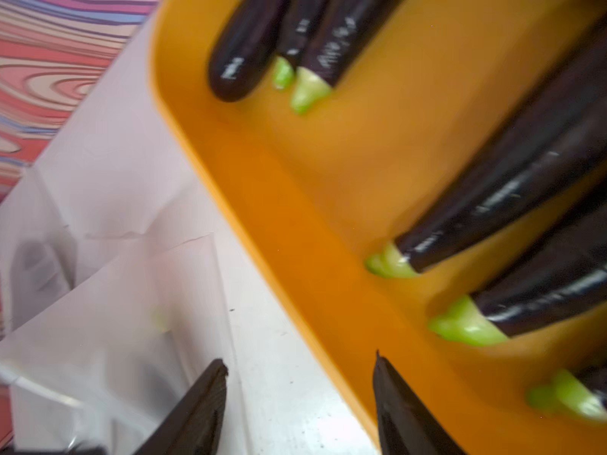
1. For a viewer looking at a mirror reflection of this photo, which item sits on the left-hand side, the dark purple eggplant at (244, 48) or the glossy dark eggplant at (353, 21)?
the glossy dark eggplant
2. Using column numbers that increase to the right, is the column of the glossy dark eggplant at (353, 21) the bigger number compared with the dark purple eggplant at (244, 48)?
yes
